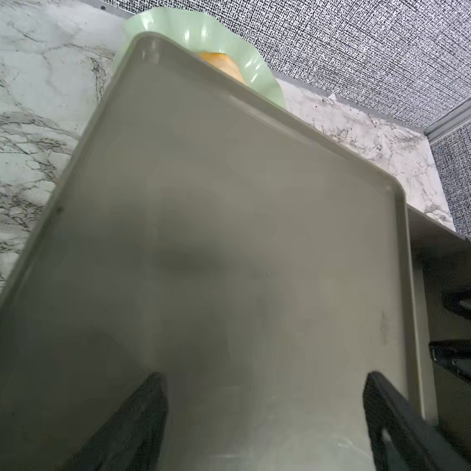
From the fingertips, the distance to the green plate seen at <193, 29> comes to 41.4 centimeters.
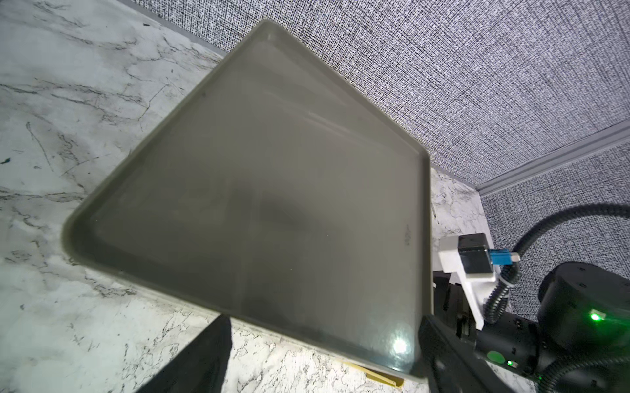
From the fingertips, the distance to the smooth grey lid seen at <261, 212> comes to 6.3 centimeters.
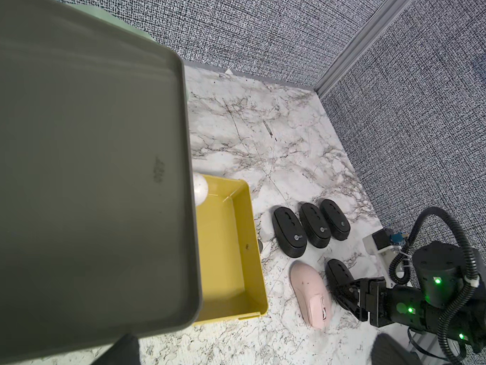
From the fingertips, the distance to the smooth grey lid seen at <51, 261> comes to 10.2 centimeters.
